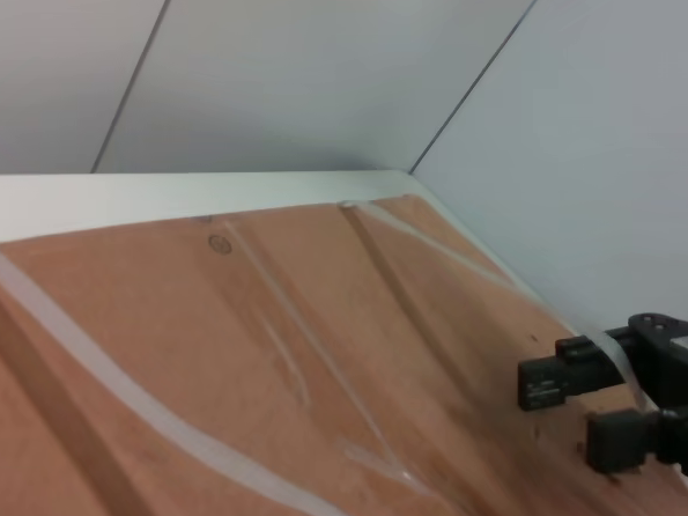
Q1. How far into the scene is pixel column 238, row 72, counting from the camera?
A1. ~25.6 in

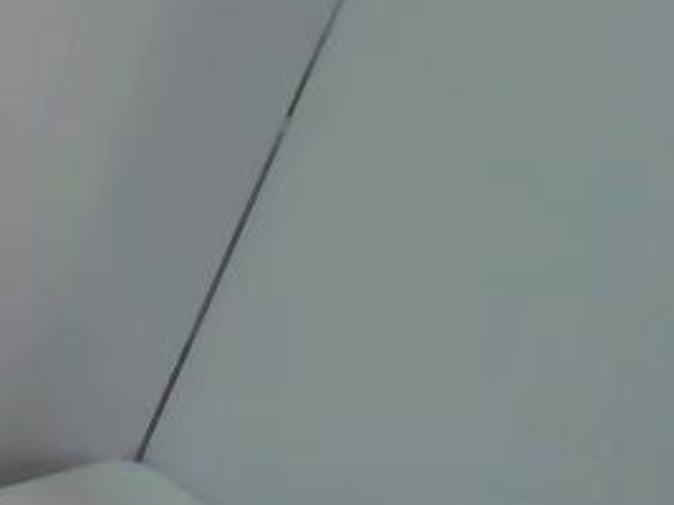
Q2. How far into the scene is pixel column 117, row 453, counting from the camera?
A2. ~37.2 in

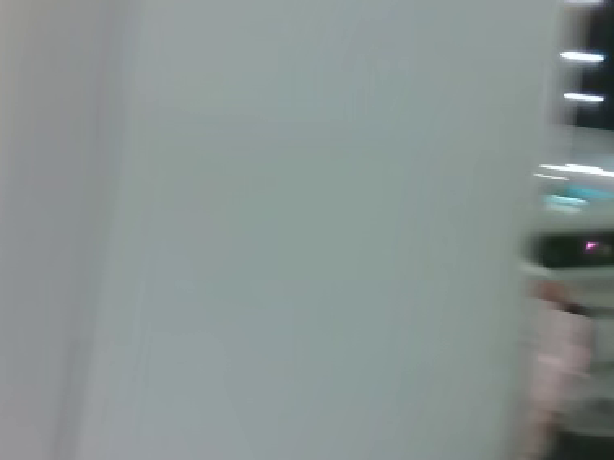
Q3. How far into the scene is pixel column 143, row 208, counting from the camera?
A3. ~30.9 in

